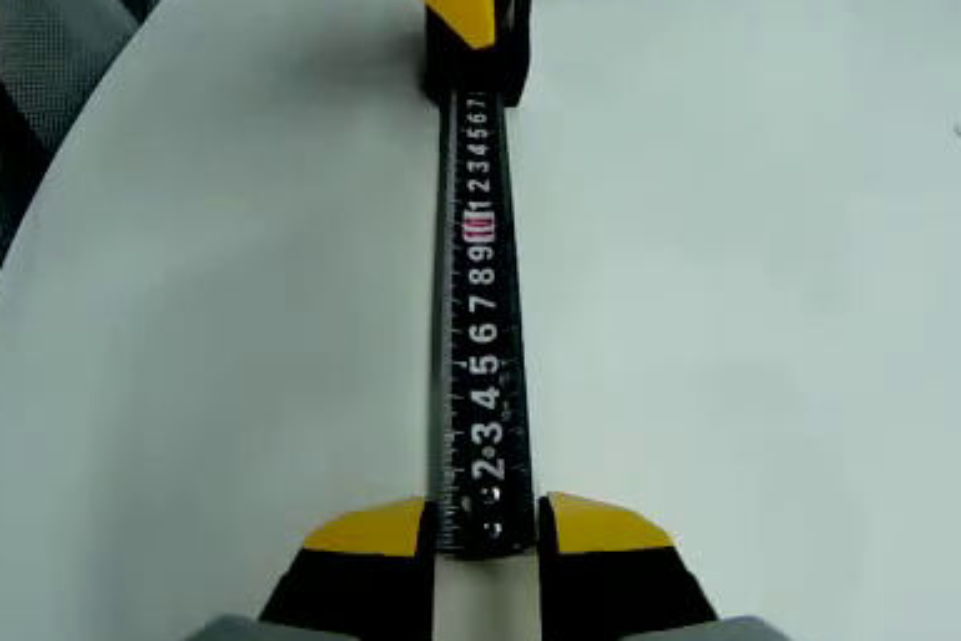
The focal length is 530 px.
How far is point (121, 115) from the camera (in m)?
0.228
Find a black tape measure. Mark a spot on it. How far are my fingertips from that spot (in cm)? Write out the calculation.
Where the fingertips would meet: pixel (509, 491), depth ≈ 12.5 cm
Black tape measure: pixel (487, 475), depth ≈ 11.9 cm
Forward = object depth - fingertip depth = 11.9 - 12.5 = -0.6 cm
Right of the fingertips ≈ -0.5 cm
Down from the fingertips ≈ -0.8 cm
Distance = sqrt(forward^2 + right^2 + down^2) = sqrt((-0.6)^2 + (-0.5)^2 + (-0.8)^2) = 1.1 cm
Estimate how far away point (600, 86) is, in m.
0.244
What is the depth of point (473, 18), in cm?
17.6
